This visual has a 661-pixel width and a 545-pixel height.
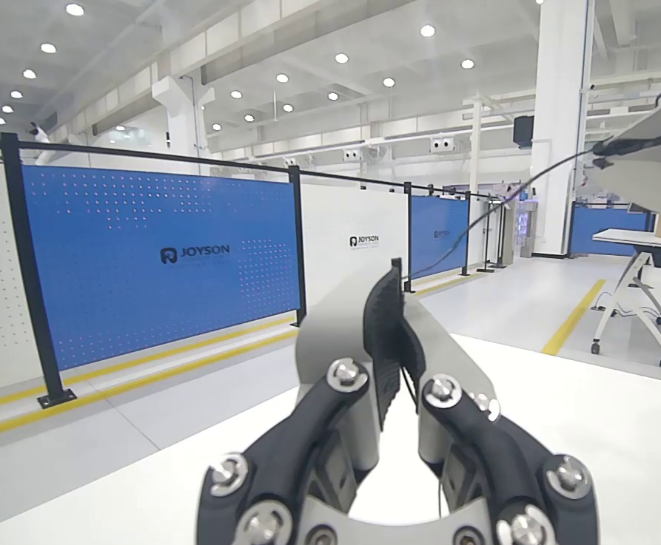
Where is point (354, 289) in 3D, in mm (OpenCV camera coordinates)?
(8, 5, 112)

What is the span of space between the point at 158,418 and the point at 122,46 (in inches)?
244.98

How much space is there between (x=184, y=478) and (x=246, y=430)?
0.09 meters

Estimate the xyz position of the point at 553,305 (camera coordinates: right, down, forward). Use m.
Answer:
(1.870, 0.274, 2.719)

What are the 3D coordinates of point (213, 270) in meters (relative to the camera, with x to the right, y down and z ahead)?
(-0.688, -0.011, 2.244)

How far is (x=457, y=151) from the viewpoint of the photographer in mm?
5624

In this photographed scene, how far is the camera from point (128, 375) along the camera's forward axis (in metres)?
2.00

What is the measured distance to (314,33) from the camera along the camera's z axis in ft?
17.91

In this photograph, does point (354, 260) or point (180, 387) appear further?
point (354, 260)

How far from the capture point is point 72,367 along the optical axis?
1861 millimetres

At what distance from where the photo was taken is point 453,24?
15.640 ft

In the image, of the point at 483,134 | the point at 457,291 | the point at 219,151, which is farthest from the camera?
the point at 219,151

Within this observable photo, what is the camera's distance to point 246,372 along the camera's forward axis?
194.9cm

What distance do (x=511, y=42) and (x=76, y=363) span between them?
6.17m

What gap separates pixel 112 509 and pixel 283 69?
6.93m

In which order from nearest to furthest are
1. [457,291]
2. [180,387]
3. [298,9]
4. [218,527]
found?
[218,527]
[180,387]
[457,291]
[298,9]

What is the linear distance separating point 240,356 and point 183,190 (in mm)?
988

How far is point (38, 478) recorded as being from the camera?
4.068 feet

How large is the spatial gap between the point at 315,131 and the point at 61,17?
3.52m

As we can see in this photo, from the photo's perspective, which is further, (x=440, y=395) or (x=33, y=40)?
(x=33, y=40)

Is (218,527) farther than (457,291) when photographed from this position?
No

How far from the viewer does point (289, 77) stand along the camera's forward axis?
626.9 centimetres

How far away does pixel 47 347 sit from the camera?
5.859 feet
